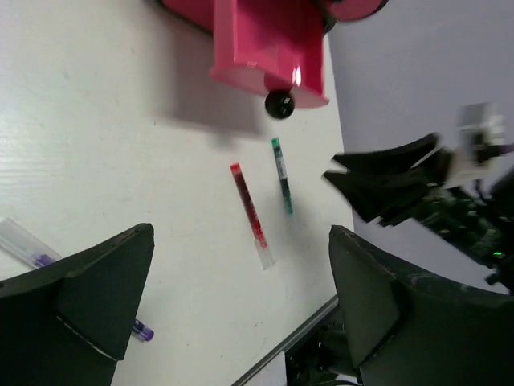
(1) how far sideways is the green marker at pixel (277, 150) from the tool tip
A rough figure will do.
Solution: 4 centimetres to the right
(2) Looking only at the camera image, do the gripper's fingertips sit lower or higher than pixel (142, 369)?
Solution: higher
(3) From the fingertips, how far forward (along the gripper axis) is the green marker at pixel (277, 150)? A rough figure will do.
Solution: 26 centimetres
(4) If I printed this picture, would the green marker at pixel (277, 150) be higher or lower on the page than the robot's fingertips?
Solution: higher
